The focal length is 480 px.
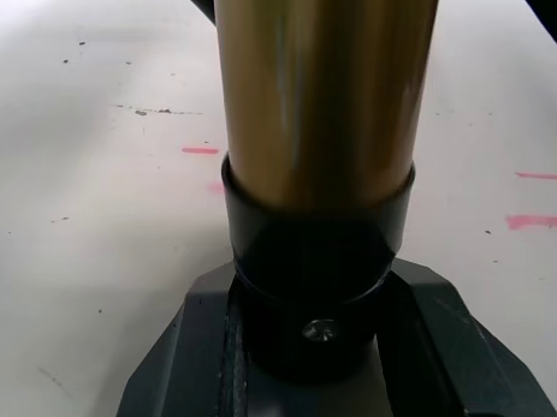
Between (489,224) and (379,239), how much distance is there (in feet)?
0.233

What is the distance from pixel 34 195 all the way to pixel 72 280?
3.4cm

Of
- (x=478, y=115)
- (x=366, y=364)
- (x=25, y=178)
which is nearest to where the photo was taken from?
(x=366, y=364)

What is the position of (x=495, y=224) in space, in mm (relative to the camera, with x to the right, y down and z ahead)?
(57, 4, 127)

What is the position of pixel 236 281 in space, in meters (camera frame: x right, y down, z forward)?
(-0.007, 0.012, 0.079)

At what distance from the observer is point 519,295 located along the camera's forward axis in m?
0.110

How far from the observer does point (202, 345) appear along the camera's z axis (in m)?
0.064

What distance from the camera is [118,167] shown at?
135 millimetres

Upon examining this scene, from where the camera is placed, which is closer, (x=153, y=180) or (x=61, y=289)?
(x=61, y=289)

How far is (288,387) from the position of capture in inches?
3.54

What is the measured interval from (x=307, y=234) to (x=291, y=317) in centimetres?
1.7

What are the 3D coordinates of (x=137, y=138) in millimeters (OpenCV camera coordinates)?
(-43, -21, 145)

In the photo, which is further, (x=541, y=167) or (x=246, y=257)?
(x=541, y=167)

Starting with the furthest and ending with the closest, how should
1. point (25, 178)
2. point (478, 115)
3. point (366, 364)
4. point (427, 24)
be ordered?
point (478, 115)
point (25, 178)
point (366, 364)
point (427, 24)

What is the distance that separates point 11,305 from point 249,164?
7.2cm

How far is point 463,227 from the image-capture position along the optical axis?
4.94 inches

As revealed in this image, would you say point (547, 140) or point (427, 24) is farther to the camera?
point (547, 140)

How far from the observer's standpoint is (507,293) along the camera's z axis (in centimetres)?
11.0

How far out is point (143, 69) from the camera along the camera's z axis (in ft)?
0.562

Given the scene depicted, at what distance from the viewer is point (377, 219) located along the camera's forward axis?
0.217 ft

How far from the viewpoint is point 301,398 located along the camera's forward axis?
89mm

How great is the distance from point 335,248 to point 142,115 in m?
0.107
